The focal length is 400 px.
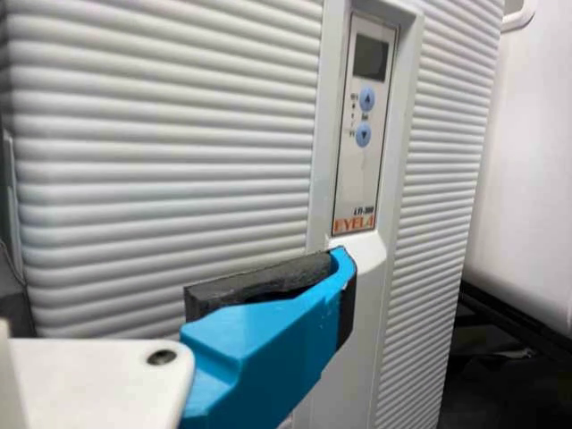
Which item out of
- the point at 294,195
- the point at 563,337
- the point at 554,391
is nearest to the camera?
the point at 294,195

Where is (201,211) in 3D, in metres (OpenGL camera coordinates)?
(-0.033, 0.000, -0.163)

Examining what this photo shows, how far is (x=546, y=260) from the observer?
0.31 m

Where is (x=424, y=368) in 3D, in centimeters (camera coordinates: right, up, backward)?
(11.2, -12.4, -32.0)

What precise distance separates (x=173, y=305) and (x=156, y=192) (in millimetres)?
47

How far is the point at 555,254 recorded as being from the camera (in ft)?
0.98

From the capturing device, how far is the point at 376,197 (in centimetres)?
23.9

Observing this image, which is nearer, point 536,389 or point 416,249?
point 416,249

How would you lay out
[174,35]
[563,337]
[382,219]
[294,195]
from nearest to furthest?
[174,35]
[294,195]
[382,219]
[563,337]

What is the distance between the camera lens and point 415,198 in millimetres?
264

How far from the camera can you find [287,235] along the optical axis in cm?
19.6

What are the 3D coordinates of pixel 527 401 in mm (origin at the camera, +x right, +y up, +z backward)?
(272, -212, -448)

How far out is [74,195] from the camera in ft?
0.44

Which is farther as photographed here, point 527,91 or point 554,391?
point 554,391

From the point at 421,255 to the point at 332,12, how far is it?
6.79 inches

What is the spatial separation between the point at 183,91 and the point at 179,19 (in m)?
0.02

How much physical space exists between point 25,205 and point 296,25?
0.13 m

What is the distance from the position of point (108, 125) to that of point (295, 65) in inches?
3.37

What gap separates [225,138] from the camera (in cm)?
16.4

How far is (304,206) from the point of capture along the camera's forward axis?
0.20 m

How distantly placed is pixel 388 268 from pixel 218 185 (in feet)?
0.45

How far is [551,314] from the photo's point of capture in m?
0.30

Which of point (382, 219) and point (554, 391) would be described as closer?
point (382, 219)
